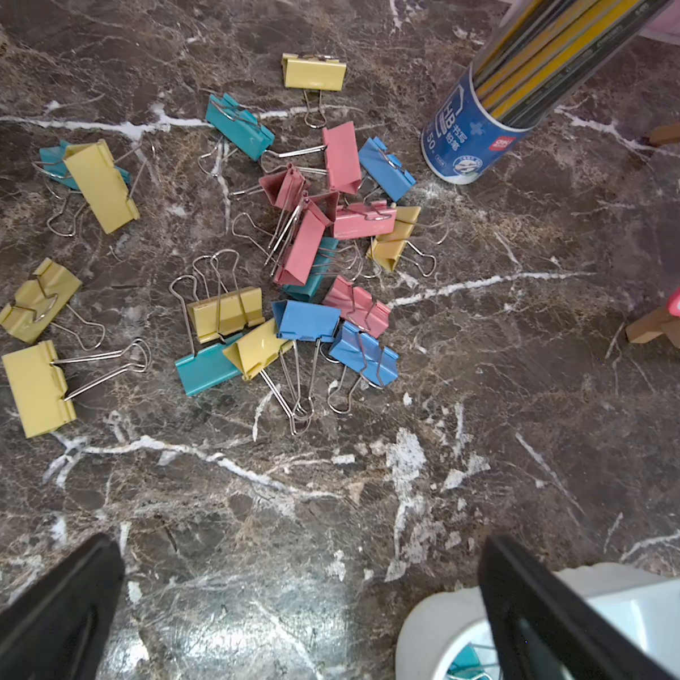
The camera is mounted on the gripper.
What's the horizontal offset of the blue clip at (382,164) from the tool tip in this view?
Right 0.069 metres.
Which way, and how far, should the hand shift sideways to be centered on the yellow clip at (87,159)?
Left 0.131 metres.
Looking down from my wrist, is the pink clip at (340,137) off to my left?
No.
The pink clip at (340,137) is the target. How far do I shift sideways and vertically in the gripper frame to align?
Right 0.034 metres; up 0.085 metres.
